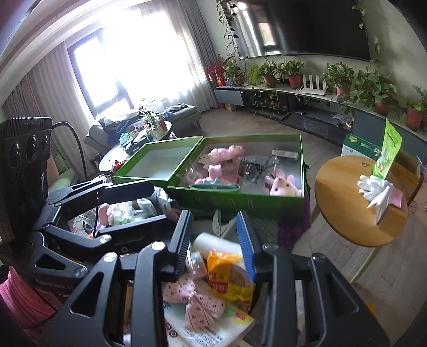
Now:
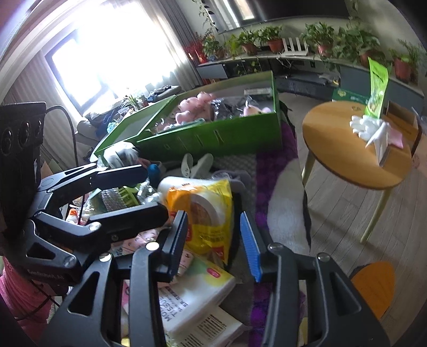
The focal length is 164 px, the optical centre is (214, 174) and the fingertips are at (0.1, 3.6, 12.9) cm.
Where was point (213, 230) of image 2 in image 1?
[246, 290]
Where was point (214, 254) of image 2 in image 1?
[244, 305]
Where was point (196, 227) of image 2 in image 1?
[232, 286]
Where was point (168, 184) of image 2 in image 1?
[204, 244]
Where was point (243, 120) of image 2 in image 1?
[275, 198]
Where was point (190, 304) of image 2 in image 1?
[224, 338]
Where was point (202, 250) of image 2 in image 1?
[234, 301]
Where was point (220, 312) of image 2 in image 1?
[243, 343]
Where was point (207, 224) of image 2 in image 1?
[241, 285]
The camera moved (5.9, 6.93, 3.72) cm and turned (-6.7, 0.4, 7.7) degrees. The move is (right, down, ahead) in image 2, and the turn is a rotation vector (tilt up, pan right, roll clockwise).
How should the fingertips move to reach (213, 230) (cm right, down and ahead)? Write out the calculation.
Same point in image 1: (246, 290)
Lens distortion: too large to triangulate
Depth by eye ≈ 15.1 cm
Right of the camera ≈ -0.1 cm
Down from the camera ≈ 5.4 cm
Offset = (right, down, depth) − fingertips = (-0.1, 5.4, 15.1) − (0.1, 3.6, 12.9) = (-0.2, 1.8, 2.2) cm
Is that point where the fingertips would close? no
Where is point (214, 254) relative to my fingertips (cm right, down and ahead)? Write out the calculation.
Same point in image 1: (244, 305)
Lens distortion: too large to triangulate
Depth by eye ≈ 14.8 cm
Right of the camera ≈ 0.0 cm
Down from the camera ≈ 7.9 cm
Offset = (right, down, depth) − fingertips = (0.0, 7.9, 14.8) − (0.1, 3.6, 12.9) = (-0.1, 4.3, 1.9) cm
Is that point where the fingertips would close? no
